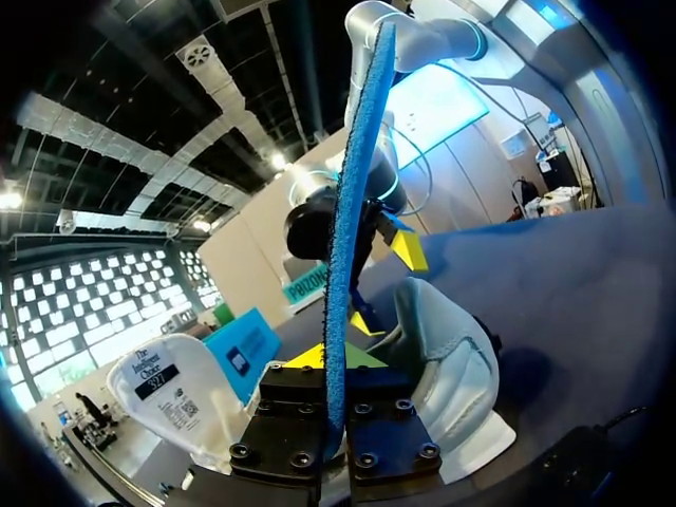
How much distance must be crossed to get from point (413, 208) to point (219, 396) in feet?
7.279

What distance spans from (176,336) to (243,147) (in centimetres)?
754.7

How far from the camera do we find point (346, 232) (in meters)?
0.065

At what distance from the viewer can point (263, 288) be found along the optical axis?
245.6 centimetres

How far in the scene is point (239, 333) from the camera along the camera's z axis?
0.459 meters

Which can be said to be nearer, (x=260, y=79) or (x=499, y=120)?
(x=499, y=120)

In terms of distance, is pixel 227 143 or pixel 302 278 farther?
pixel 227 143

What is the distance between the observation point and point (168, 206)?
6.298 m

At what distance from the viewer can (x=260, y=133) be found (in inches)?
227.08

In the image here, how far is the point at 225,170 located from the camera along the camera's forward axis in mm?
6701

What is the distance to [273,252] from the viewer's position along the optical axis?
238.7cm

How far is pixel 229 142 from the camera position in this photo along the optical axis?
18.306 feet

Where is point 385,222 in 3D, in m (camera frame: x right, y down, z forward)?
(0.050, -0.038, 0.225)

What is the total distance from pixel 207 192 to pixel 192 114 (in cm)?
315.0

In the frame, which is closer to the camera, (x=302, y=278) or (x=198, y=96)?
(x=302, y=278)

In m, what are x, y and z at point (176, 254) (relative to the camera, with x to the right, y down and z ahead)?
(-6.533, -0.194, 7.482)

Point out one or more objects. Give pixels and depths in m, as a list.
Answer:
- shoe (449, 360): 0.085 m
- insole (349, 233): 0.065 m

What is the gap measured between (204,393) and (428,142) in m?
1.965
